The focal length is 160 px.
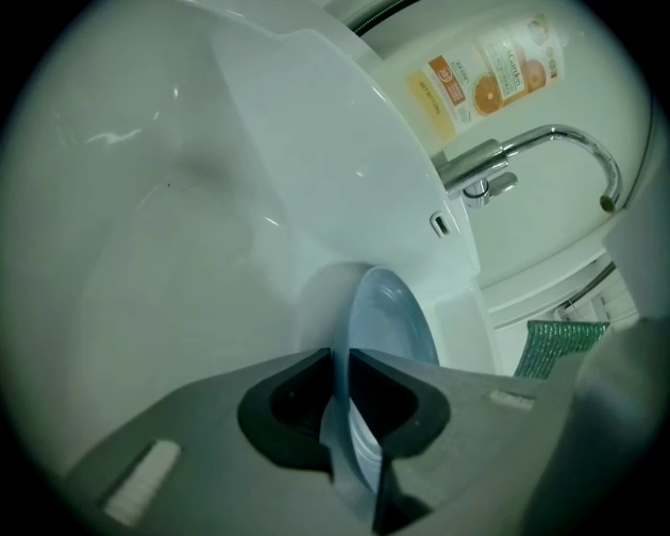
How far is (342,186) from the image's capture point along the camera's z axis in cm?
12.3

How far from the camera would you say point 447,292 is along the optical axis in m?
0.331

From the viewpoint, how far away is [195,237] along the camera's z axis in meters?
0.083

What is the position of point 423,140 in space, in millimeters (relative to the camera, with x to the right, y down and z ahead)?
(79, -114, 110)

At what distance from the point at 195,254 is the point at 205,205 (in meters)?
0.034

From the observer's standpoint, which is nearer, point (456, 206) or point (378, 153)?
point (378, 153)

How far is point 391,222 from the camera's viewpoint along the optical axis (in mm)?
161

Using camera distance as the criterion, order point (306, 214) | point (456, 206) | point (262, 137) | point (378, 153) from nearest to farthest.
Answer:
point (262, 137) < point (378, 153) < point (306, 214) < point (456, 206)

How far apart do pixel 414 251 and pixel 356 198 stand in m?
0.117

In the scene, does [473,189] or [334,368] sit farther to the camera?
[473,189]

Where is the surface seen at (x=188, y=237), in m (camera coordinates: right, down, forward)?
(-0.092, -0.019, 0.080)

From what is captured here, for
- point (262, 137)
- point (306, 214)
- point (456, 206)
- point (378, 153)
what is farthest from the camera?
point (456, 206)

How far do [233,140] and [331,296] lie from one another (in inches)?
5.94

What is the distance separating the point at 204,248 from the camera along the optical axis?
8.7cm

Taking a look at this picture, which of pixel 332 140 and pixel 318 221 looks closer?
pixel 332 140

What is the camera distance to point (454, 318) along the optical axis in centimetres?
32.4

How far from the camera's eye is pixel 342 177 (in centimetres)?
11.7

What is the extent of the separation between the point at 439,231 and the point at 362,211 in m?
0.117

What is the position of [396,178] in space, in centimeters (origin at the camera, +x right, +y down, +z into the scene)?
(5.3, -7.9, 12.5)

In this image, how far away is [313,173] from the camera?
11.0 centimetres

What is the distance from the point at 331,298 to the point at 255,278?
76 millimetres

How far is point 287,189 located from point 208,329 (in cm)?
11.3

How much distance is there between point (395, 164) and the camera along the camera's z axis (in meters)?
0.115
